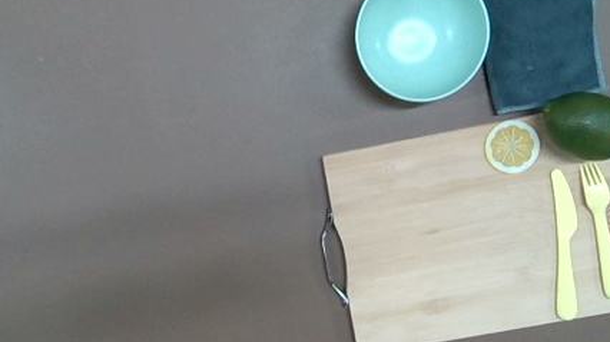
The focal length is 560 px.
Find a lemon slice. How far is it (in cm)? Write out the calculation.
Position in the image: (513, 142)
Edge pixels: (486, 147), (539, 147)
Span in the image = 539 - 486 = 53 px
Actual span: about 5.7 cm
Distance from the camera = focal length * actual span / span in the image = 560 * 5.7 / 53 = 60.2 cm
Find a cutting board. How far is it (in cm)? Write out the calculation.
Position in the image: (446, 235)
Edge pixels: (470, 128), (503, 329)
Span in the image = sqrt((503 - 470)^2 + (329 - 128)^2) = 204 px
Actual span: about 23.5 cm
Distance from the camera = focal length * actual span / span in the image = 560 * 23.5 / 204 = 64.5 cm
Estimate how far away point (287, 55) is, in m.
0.608
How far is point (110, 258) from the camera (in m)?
0.646
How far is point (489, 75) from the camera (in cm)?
60.0
